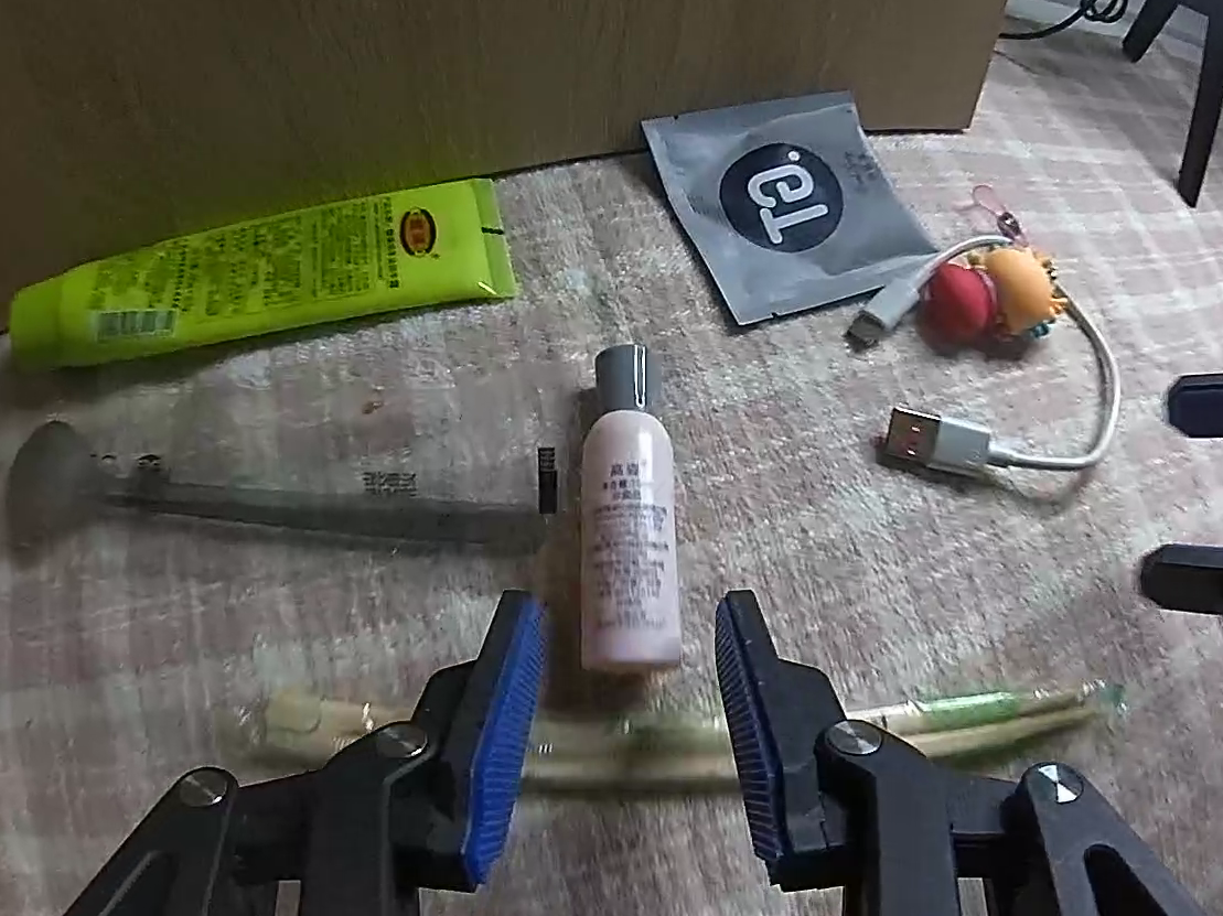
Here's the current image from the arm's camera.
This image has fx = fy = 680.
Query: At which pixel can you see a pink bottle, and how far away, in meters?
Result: (629,540), 0.130 metres
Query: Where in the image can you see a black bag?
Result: No black bag visible.
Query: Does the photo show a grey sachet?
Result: Yes.
